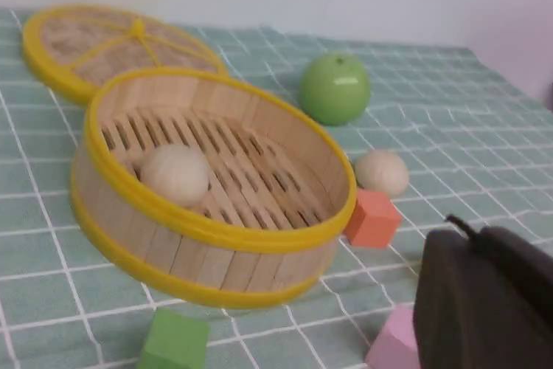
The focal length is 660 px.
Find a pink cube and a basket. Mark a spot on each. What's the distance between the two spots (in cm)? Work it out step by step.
Pink cube: at (390, 345), depth: about 43.6 cm
Basket: at (236, 253), depth: about 43.2 cm
Difference in the image plane: about 11.7 cm
Depth difference = 43.6 - 43.2 = 0.4 cm
Total distance = sqrt(difference in the image plane^2 + depth difference^2) = sqrt(11.7^2 + 0.4^2) = 11.7 cm
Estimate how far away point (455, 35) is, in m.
1.134
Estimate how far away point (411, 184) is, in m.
0.688
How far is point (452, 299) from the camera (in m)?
0.094
